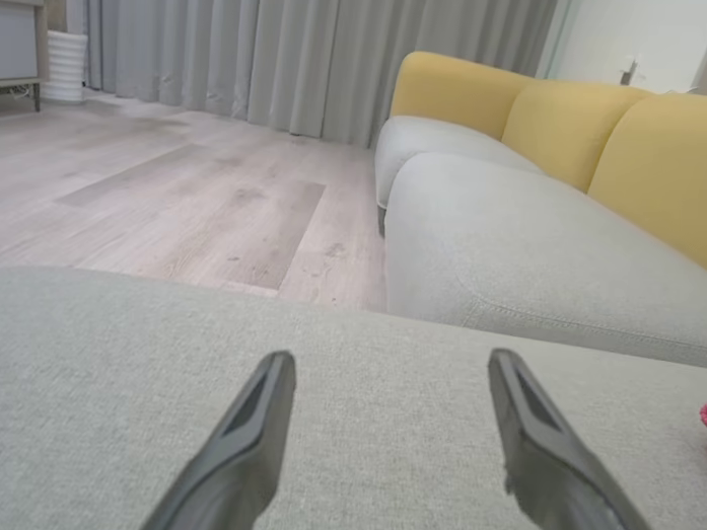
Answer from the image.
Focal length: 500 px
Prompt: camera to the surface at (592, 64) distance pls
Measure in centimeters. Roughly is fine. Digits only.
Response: 253

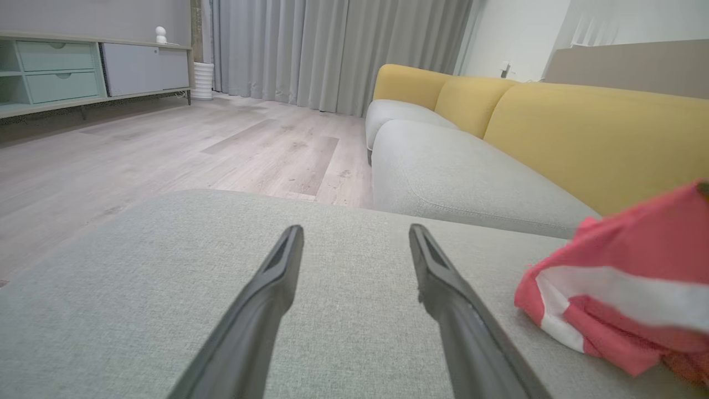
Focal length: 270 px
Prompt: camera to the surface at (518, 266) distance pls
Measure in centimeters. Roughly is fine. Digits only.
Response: 33

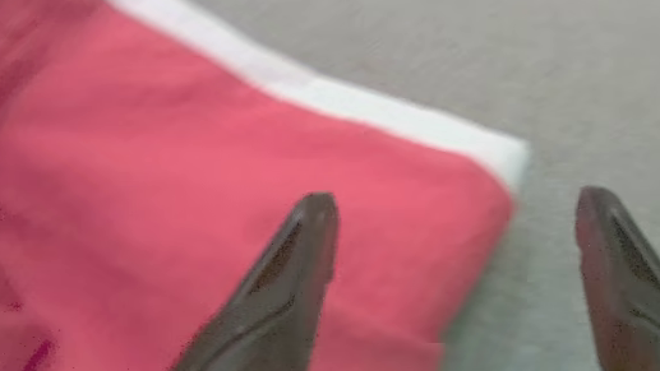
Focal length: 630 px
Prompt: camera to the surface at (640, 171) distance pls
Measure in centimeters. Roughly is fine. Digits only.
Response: 20

